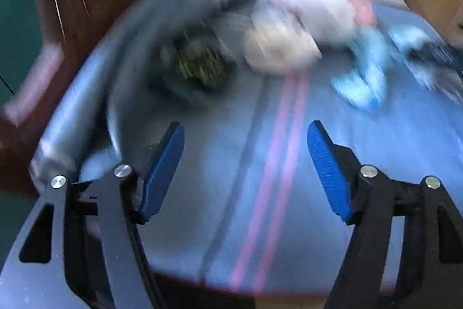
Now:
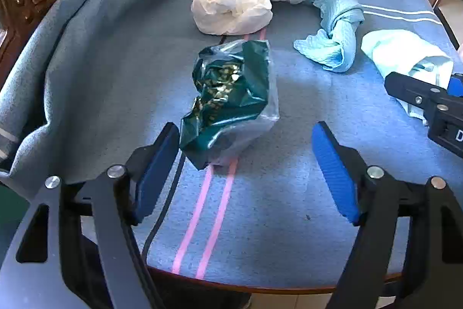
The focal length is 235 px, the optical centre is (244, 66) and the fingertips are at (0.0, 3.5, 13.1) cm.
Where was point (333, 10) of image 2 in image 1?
[366, 54]
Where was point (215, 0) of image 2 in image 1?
[267, 39]
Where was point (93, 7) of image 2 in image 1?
[149, 32]
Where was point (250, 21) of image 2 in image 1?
[297, 61]
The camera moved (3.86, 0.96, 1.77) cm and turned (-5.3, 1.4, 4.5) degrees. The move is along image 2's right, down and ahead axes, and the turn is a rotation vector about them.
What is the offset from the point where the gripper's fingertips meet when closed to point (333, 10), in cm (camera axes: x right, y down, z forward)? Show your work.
Match in image 1: (366, 54)
Lens distortion: too large to triangulate
Estimated depth ≈ 20.7 cm
Right of the camera ≈ 8.4 cm
Down from the camera ≈ -5.3 cm
From the fingertips = (right, down, depth) − fingertips = (8.4, -5.3, 20.7) − (0.0, 3.5, 13.1) = (8.4, -8.8, 7.6) cm
Would closing now pinch that exact spot? no
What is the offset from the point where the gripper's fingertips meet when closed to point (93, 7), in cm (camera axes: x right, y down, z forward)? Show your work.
Match in image 1: (149, 32)
Lens distortion: too large to triangulate
Estimated depth ≈ 16.0 cm
Right of the camera ≈ -12.5 cm
Down from the camera ≈ -4.8 cm
From the fingertips = (right, down, depth) − fingertips = (-12.5, -4.8, 16.0) − (0.0, 3.5, 13.1) = (-12.5, -8.3, 2.9) cm
Would closing now pinch that exact spot? no
